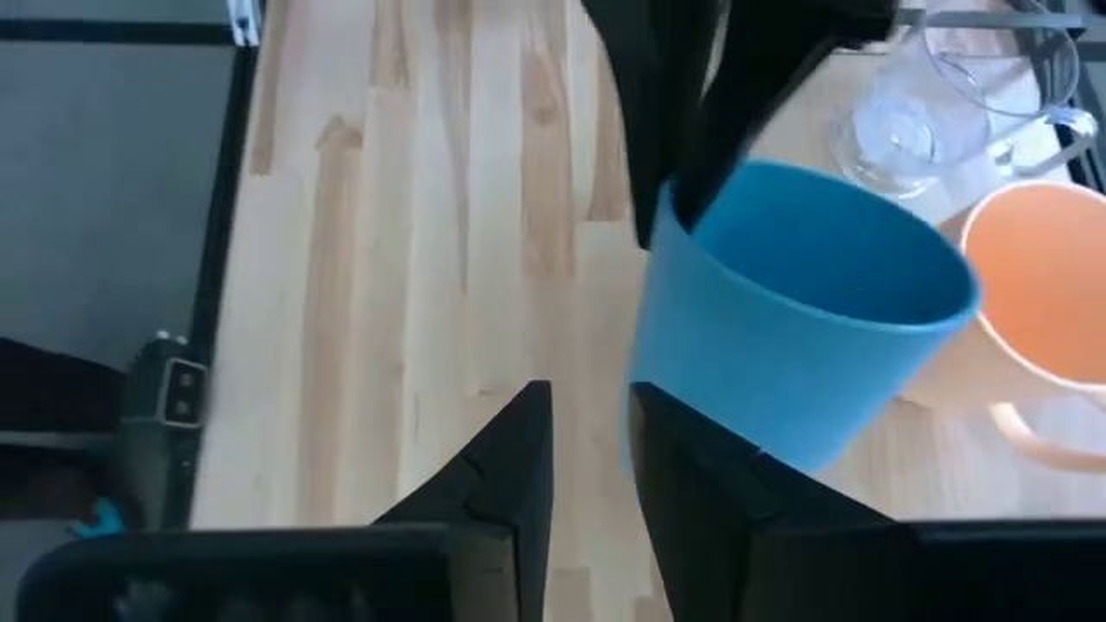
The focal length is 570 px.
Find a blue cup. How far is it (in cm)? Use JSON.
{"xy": [804, 365], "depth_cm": 12.3}
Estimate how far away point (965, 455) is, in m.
0.425
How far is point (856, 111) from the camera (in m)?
0.326
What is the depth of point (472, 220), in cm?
46.1
